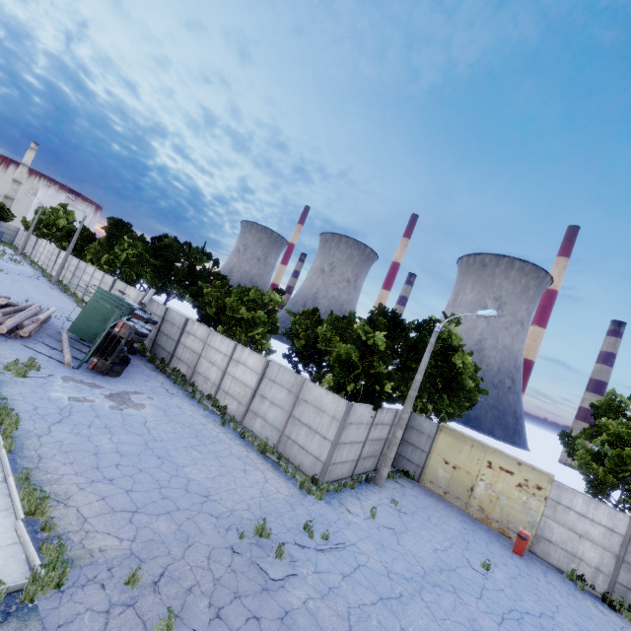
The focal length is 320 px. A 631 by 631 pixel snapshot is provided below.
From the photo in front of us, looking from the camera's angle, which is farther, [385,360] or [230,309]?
[230,309]

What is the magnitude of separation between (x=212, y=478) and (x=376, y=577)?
19.4ft

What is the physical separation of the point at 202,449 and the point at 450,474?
46.6 ft

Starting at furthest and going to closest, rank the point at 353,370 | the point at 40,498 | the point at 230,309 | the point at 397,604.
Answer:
the point at 230,309
the point at 353,370
the point at 397,604
the point at 40,498

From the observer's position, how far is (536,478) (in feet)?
53.3

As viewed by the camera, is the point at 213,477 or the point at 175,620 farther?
the point at 213,477

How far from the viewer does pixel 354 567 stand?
9.27m

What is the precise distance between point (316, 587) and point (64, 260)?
144 feet

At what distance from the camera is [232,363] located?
18.6 m

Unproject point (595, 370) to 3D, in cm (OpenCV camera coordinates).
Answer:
(7029, 1371, 7906)

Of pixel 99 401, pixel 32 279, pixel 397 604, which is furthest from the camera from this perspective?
pixel 32 279

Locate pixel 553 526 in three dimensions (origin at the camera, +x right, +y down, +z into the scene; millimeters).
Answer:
(11615, 10317, 15391)

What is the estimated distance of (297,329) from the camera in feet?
69.3

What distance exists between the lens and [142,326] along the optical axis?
57.6 ft

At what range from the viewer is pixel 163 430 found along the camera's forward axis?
12.8 metres

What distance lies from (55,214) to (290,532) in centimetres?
6931

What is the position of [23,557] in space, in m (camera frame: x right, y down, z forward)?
(-5.41, 4.48, 5.84)

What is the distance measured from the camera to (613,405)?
26016mm

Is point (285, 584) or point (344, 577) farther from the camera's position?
point (344, 577)

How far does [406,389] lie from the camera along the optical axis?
19844 mm

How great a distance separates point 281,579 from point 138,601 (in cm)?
311

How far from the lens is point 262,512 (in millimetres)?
10102

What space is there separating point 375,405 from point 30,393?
1410 cm
